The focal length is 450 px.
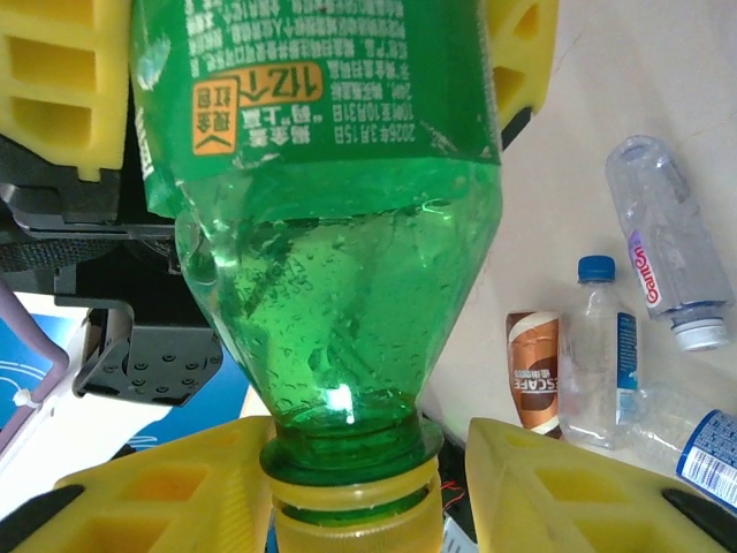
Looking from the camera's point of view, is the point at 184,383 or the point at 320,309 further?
the point at 184,383

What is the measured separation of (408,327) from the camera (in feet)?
0.233

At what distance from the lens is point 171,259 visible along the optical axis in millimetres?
192

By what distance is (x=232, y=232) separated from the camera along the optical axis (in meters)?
0.063

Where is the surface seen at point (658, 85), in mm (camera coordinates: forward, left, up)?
(421, -274, 179)

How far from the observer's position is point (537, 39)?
84 millimetres

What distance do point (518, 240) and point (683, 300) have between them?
0.681 ft

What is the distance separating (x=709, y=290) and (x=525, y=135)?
0.287m

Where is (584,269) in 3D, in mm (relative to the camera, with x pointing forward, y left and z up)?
(405, -196, 7)

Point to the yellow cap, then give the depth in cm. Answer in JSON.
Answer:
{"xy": [346, 532], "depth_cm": 7.1}

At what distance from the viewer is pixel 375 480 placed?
2.78 inches

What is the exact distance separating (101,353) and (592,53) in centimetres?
53.6

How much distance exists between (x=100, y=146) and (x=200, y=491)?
0.198ft

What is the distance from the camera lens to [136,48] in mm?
63

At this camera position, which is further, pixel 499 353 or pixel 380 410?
pixel 499 353

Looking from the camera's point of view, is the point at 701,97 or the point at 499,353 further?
the point at 499,353

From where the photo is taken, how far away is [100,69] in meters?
0.068

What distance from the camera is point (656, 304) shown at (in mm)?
341
